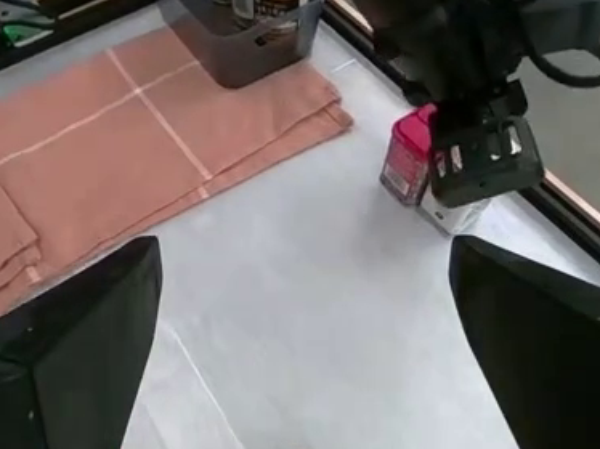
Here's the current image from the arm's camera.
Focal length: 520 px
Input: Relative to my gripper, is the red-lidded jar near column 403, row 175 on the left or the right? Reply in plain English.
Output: It's right for the red-lidded jar near column 403, row 175.
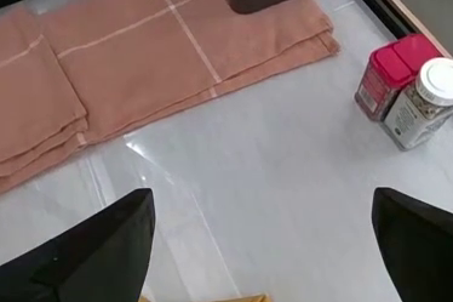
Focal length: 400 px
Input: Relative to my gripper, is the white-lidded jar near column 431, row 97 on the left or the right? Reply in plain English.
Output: It's right for the white-lidded jar near column 431, row 97.
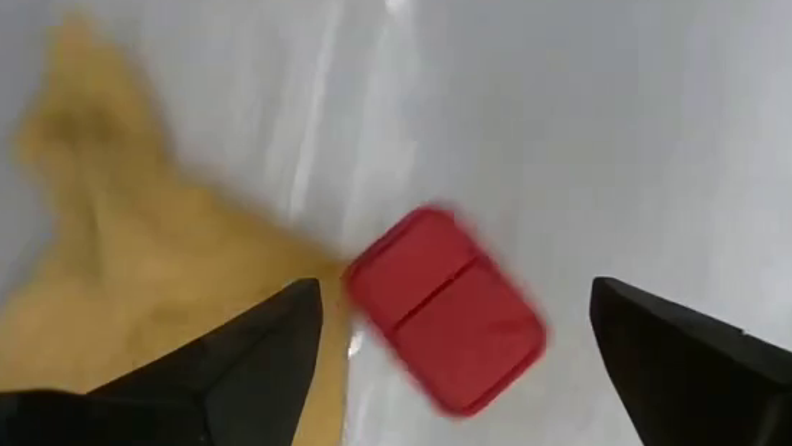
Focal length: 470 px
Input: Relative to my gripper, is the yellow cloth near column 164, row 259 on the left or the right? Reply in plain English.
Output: It's left for the yellow cloth near column 164, row 259.
